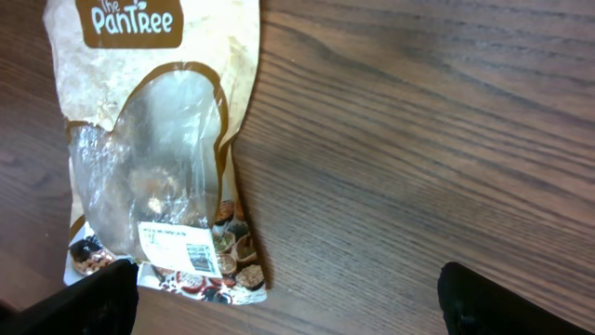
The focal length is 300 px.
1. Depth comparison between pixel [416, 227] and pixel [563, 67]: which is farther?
Pixel [416, 227].
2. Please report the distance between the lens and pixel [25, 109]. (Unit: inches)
Approximately 9.5 inches.
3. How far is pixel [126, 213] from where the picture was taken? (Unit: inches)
Approximately 7.3 inches.
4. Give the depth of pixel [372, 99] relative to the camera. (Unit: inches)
Approximately 6.0 inches.
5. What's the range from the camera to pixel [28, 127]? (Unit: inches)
Approximately 9.7 inches.
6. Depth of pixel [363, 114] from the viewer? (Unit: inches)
Approximately 6.1 inches.
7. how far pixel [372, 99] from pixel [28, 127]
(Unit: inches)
Approximately 10.9 inches.
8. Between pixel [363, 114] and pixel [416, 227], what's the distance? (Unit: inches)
Approximately 2.6 inches.
